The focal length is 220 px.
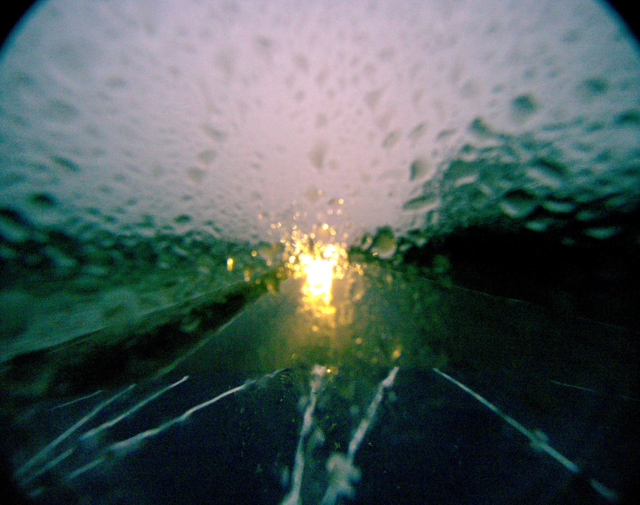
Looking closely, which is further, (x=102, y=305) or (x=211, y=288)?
(x=211, y=288)

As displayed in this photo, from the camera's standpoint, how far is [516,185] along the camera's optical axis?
57.5ft

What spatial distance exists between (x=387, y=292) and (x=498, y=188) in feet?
63.9

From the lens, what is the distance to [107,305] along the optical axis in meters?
20.6

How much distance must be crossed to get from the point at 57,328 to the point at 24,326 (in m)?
3.07

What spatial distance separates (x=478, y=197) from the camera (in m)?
20.5

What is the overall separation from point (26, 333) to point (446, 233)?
33.5 meters

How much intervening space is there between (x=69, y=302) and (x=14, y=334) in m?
11.6

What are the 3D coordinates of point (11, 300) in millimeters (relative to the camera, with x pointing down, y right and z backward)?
(4906, -33572, -24368)

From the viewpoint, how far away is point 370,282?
12105mm

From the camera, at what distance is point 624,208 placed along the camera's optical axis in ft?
26.0

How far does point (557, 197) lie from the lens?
10799 mm

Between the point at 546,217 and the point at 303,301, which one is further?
the point at 546,217

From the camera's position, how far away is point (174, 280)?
133 ft

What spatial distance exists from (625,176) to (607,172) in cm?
54

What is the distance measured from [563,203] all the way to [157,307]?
27.9 metres

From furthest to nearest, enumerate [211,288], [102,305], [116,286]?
[116,286]
[211,288]
[102,305]

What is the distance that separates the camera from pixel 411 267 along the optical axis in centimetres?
2144

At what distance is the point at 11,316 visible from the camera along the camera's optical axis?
683 inches

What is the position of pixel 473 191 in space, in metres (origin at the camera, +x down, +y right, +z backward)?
(-6.02, 14.55, -21.46)

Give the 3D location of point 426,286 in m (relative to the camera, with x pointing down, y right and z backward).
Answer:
(1.45, 4.80, -10.22)

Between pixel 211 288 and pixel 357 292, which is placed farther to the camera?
pixel 211 288

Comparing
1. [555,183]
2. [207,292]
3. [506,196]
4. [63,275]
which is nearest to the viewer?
[555,183]
